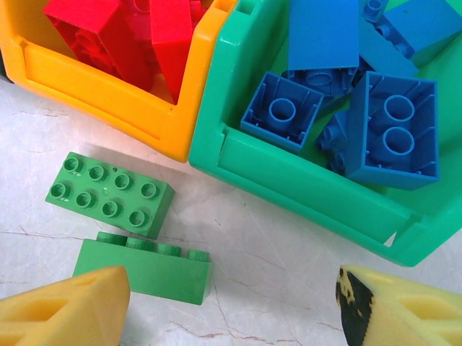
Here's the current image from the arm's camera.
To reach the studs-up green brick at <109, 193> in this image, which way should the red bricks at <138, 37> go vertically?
Down
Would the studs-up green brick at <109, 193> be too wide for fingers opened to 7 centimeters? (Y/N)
N
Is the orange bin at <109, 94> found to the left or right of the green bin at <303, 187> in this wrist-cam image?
Left
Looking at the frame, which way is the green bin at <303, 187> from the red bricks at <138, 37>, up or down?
Down
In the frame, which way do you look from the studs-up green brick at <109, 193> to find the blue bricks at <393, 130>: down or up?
Up
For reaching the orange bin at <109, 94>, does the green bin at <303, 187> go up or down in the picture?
Up
